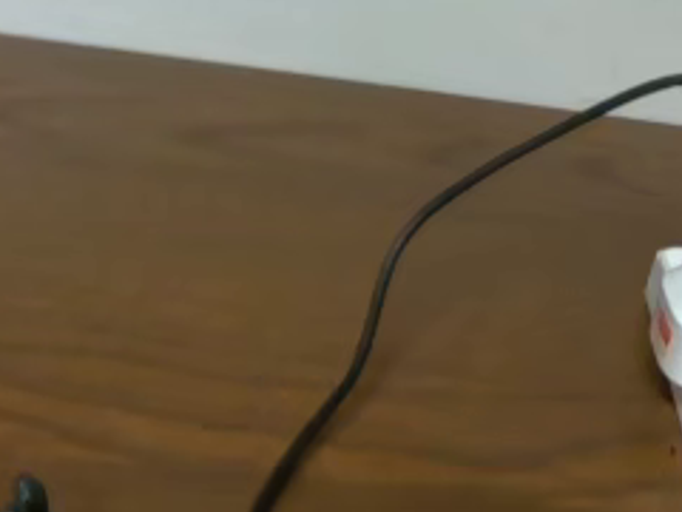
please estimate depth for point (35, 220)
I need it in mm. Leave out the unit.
463

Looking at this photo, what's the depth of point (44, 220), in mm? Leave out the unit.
463

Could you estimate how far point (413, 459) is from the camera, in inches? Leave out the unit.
13.2

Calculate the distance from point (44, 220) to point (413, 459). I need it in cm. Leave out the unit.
22.6

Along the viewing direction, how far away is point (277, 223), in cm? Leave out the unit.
46.9

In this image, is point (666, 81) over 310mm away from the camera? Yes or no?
yes

